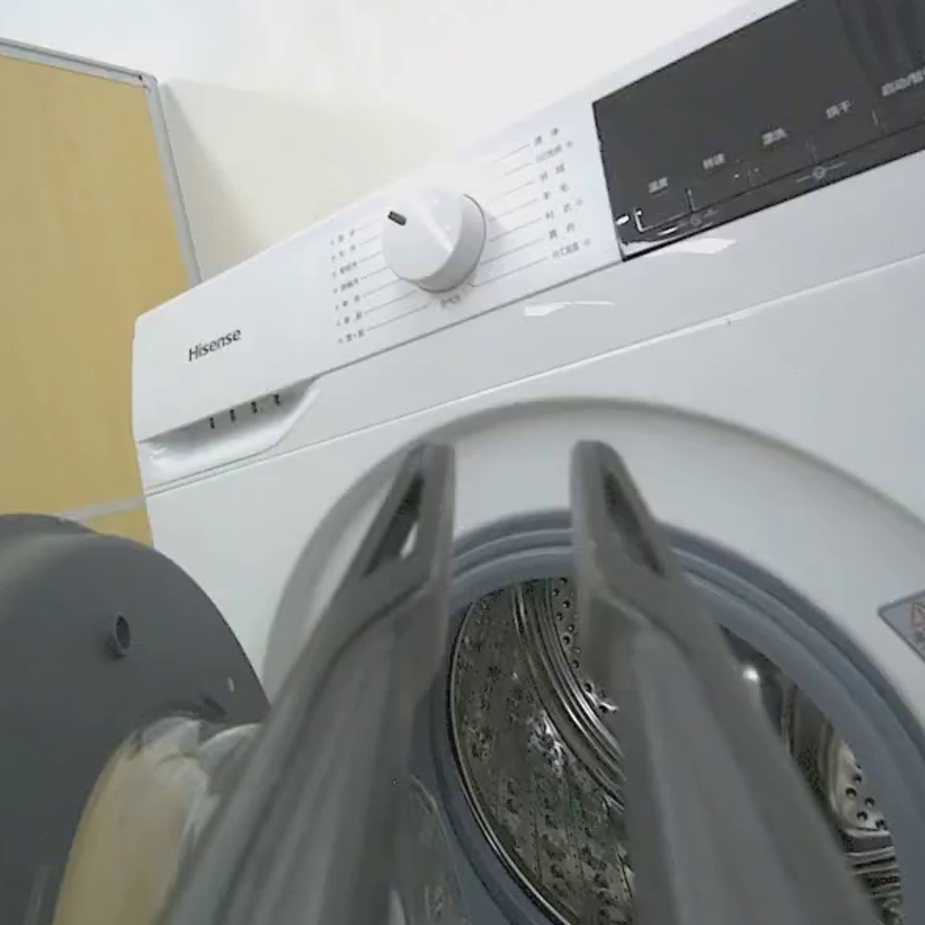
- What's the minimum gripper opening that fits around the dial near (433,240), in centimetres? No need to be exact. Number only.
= 5
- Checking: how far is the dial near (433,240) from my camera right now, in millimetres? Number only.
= 389
